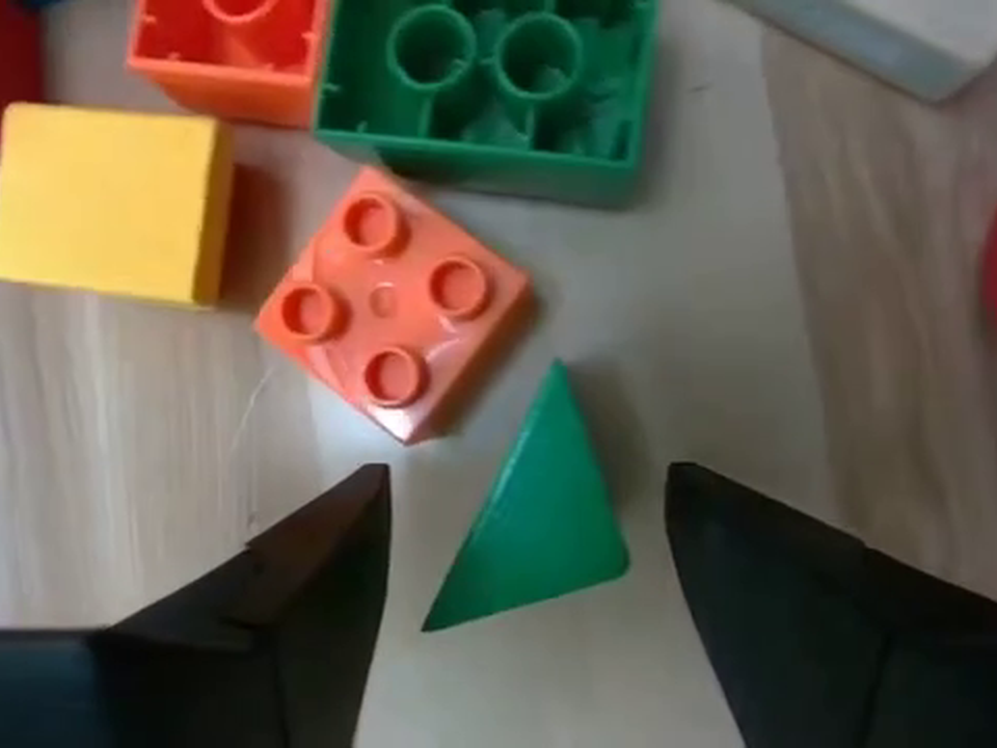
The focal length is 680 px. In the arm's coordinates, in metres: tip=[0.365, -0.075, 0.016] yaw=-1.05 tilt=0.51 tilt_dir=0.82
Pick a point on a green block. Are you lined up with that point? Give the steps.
Green block: at (545, 547)
Going straight down, the gripper lands at: (527, 496)
Gap right in the image ≈ 0.005 m
Gap up in the image ≈ -0.005 m
Image right, in the arm's axes = (cos(yaw), sin(yaw)) = (cos(-1.05), sin(-1.05)) = (0.498, -0.867)
Image up, in the arm's axes = (-sin(yaw), cos(yaw)) = (0.867, 0.498)
Move = gap right × image right + gap up × image up = 0.005 × (0.498, -0.867) + (-0.005) × (0.867, 0.498) = (-0.002, -0.007) m
Goal = tip + move = (0.365, -0.075) + (-0.002, -0.007) = (0.363, -0.082) m
Length of the move = √((-0.002)² + (-0.007)²) = 0.007 m
Lined up (within 0.02 m)? 0.007 < 0.02, so yes
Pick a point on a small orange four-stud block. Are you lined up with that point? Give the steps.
Small orange four-stud block: at (391, 308)
Going straight down, the gripper lands at: (527, 496)
Gap right in the image ≈ -0.018 m
Gap up in the image ≈ 0.029 m
Image right, in the arm's axes = (cos(yaw), sin(yaw)) = (cos(-1.05), sin(-1.05)) = (0.498, -0.867)
Image up, in the arm's axes = (-sin(yaw), cos(yaw)) = (0.867, 0.498)
Move = gap right × image right + gap up × image up = -0.018 × (0.498, -0.867) + 0.029 × (0.867, 0.498) = (0.016, 0.030) m
Goal = tip + move = (0.365, -0.075) + (0.016, 0.030) = (0.381, -0.045) m
Length of the move = √(0.016² + 0.030²) = 0.034 m
Lined up (within 0.02 m)? 0.034 ≥ 0.02, so no
